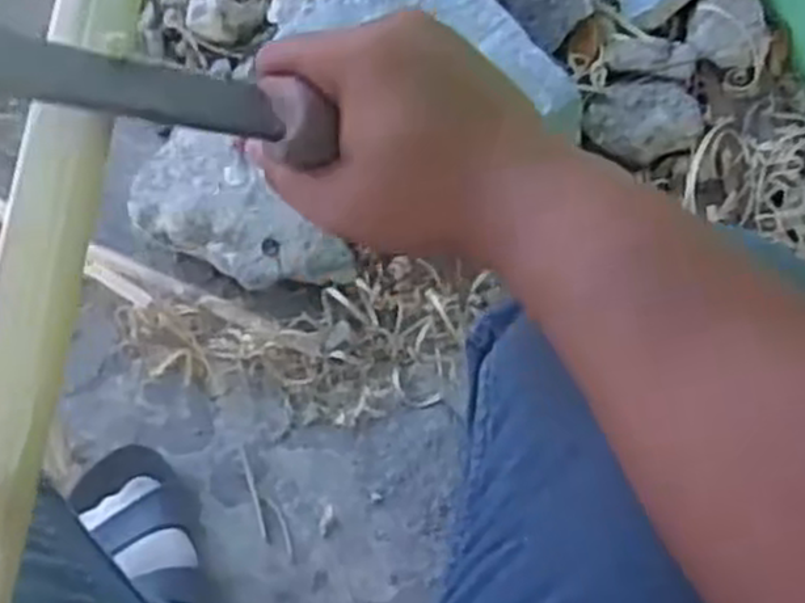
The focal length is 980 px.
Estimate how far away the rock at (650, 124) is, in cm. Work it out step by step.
Edges: (581, 124), (705, 124)
Actual span ≈ 10.5 cm
Apparent span = 705 - 581 = 124 px
Depth = focal length × actual span / apparent span = 980 × 10.5 / 124 = 83.0 cm
